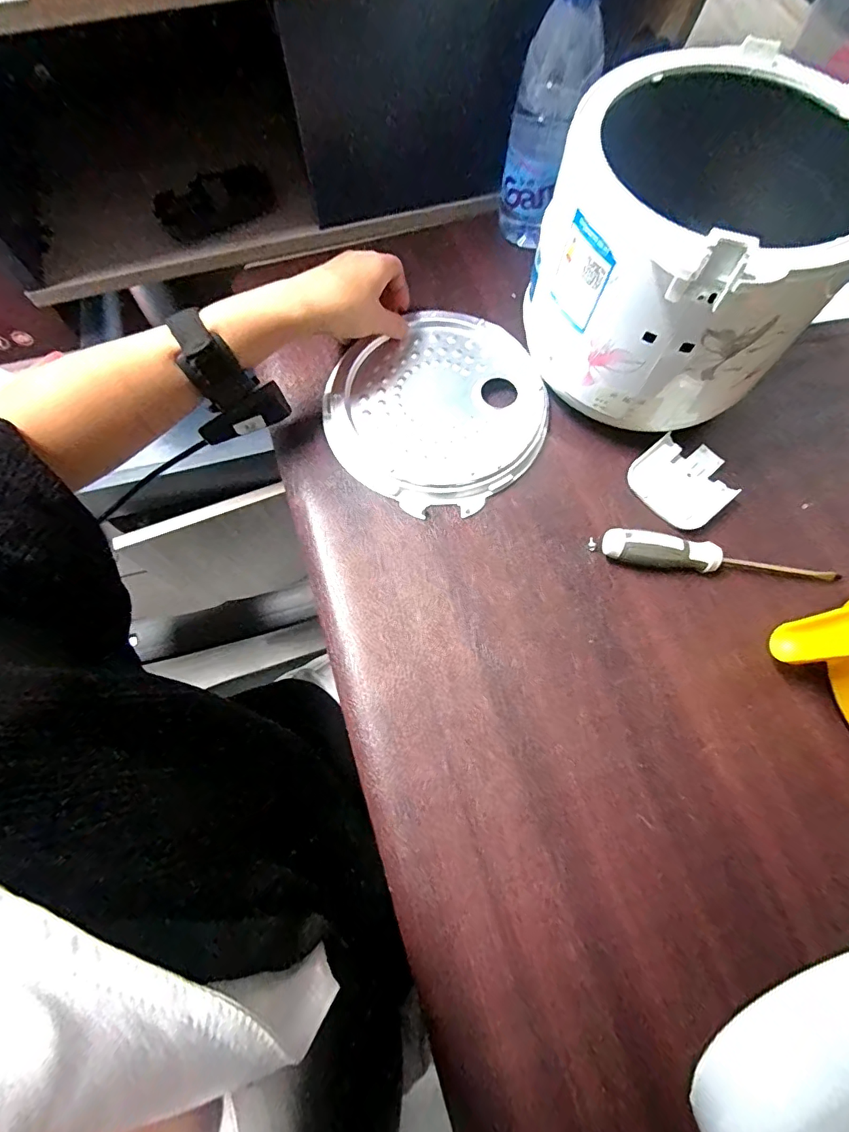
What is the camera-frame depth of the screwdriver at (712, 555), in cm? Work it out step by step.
Edges: (600, 543), (839, 578)
Actual span across the view ≈ 19.3 cm
Span in pixels = √((839 − 600)² + (578 − 543)²) = 242 px
Focal length ≈ 490 px
Distance from the camera = focal length × actual span / span in pixels = 490 × 19.3 / 242 = 39.1 cm
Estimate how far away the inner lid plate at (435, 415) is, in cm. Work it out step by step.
Edges: (322, 415), (548, 415)
Actual span across the view ≈ 20.4 cm
Span in pixels = 548 − 322 = 226 px
Distance from the camera = focal length × actual span / span in pixels = 490 × 20.4 / 226 = 44.2 cm
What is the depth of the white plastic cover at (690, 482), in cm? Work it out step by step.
Edges: (649, 447), (717, 515)
Actual span across the view ≈ 8.2 cm
Span in pixels = √((717 − 649)² + (515 − 447)²) = 96 px
Distance from the camera = focal length × actual span / span in pixels = 490 × 8.2 / 96 = 41.9 cm
